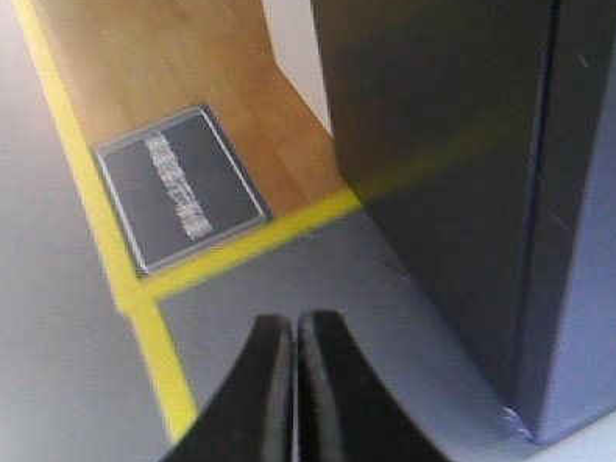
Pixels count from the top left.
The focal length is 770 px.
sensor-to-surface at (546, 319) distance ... 0.93 m.
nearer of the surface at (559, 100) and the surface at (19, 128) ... The surface at (559, 100).
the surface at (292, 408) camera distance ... 0.09 m.
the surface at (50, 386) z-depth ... 1.42 m.
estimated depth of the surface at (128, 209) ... 1.65 m.
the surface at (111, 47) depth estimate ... 2.02 m.
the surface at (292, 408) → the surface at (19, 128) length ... 1.94 m.
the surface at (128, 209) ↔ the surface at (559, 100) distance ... 1.13 m.
